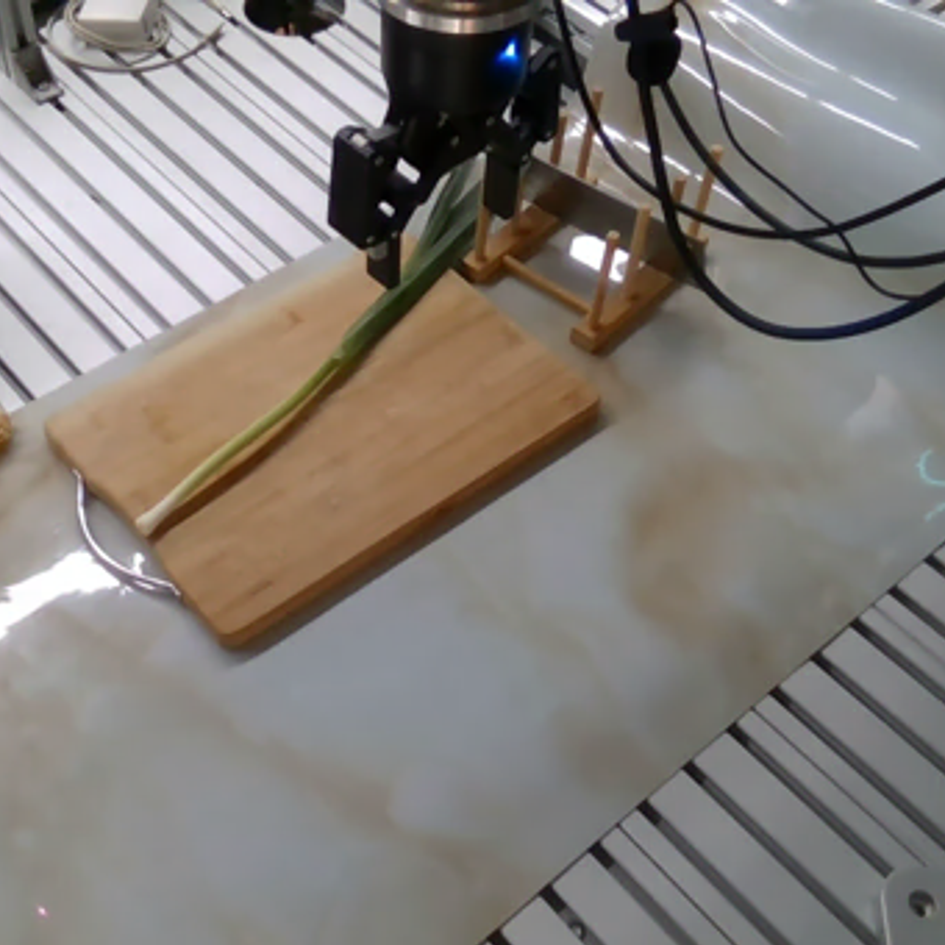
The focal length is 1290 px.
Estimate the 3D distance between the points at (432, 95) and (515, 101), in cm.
11.2
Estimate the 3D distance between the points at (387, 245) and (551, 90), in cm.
12.4
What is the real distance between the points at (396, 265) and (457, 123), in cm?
8.4
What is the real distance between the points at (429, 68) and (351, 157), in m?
0.059
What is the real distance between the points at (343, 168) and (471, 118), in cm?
7.5
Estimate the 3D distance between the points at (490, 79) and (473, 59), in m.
0.016
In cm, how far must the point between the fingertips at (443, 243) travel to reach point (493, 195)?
4.3
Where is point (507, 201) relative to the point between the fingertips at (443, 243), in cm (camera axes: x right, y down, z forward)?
3.7, -2.5, 0.3
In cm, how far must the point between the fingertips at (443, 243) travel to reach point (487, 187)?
4.5
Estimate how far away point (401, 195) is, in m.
0.673
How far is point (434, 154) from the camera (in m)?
0.661
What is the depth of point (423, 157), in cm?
66.5
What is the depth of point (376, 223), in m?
0.680
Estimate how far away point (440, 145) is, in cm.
65.9
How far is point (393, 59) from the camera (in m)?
0.628
